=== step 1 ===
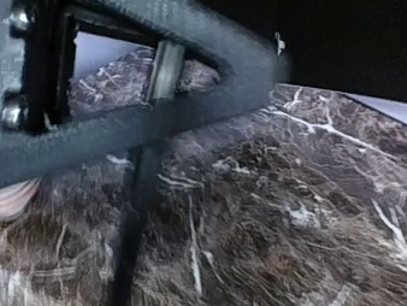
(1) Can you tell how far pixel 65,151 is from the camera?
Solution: ~3.5 in.
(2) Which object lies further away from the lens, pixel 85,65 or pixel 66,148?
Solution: Pixel 85,65.
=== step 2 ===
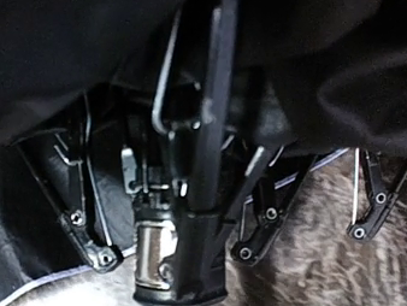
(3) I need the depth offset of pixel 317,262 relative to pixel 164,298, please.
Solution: ~1.7 in.
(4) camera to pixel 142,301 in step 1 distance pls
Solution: ~14.2 in.
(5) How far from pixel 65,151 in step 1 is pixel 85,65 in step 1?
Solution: ~23.6 in.
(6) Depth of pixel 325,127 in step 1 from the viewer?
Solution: ~21.6 in.
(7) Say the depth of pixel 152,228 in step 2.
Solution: ~3.0 in.
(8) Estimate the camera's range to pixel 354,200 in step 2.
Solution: ~4.8 in.
